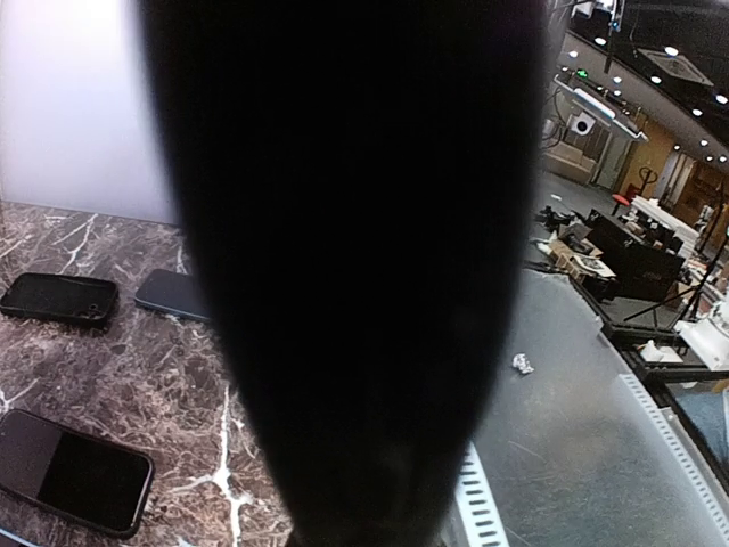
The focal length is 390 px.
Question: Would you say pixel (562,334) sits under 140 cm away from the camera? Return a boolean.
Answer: True

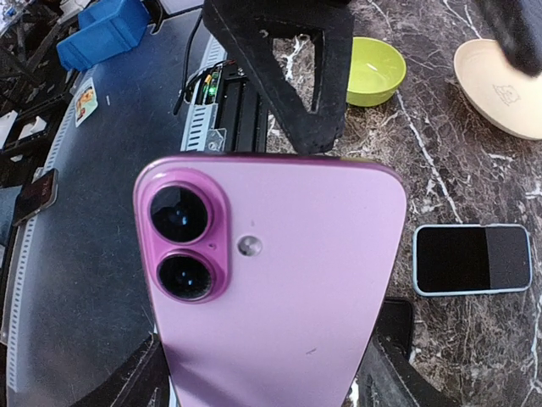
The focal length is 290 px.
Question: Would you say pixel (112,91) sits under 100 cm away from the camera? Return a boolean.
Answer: True

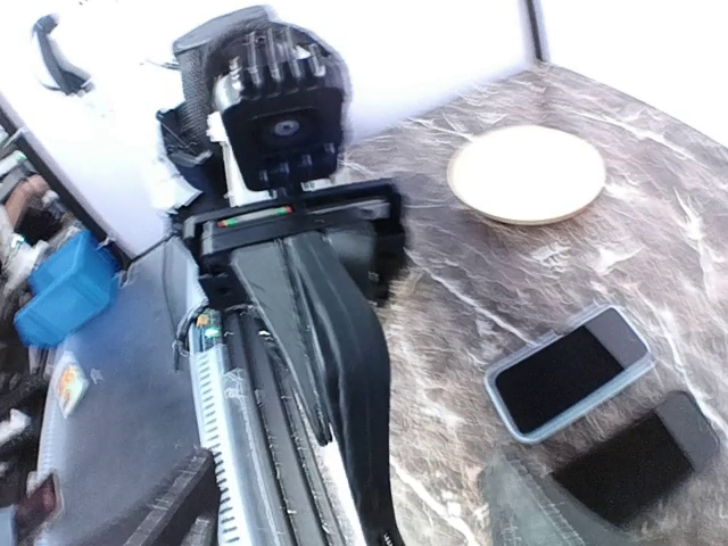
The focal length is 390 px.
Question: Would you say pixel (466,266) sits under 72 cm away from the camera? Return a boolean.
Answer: True

